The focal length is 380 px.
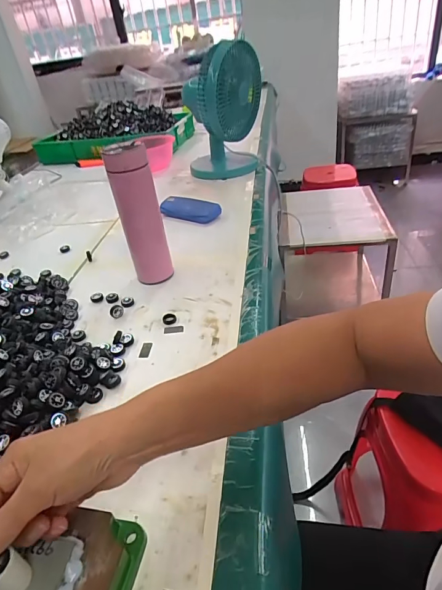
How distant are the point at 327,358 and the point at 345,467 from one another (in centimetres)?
80.4

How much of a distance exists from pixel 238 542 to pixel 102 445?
14.4cm

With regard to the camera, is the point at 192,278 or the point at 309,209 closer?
the point at 192,278

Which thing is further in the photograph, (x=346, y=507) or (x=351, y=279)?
(x=351, y=279)

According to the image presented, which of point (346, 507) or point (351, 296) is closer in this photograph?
point (346, 507)

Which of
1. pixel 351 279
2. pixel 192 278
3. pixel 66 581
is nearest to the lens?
pixel 66 581

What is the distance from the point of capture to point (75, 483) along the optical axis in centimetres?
26.0

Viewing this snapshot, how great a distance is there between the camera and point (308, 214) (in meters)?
1.44

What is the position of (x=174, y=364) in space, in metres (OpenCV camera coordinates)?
(-0.059, 0.089, 0.484)

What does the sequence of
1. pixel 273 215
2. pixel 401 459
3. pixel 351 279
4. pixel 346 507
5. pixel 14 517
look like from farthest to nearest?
1. pixel 351 279
2. pixel 273 215
3. pixel 346 507
4. pixel 401 459
5. pixel 14 517

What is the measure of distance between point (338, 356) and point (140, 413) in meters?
0.17

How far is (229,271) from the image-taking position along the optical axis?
0.65 m

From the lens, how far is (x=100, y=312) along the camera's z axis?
1.949ft

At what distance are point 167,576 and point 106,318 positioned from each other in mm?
364

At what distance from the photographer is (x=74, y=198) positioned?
101.2cm

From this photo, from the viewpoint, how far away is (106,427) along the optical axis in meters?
0.28

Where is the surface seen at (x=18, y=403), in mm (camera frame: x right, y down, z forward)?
(-216, 115, 404)

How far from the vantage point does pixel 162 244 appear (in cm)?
64.3

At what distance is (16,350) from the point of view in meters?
0.48

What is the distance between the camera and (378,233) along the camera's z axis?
52.43 inches

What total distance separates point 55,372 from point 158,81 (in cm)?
252.9

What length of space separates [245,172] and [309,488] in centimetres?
91.9

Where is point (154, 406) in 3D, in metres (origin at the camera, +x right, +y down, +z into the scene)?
(-0.050, 0.084, 0.285)
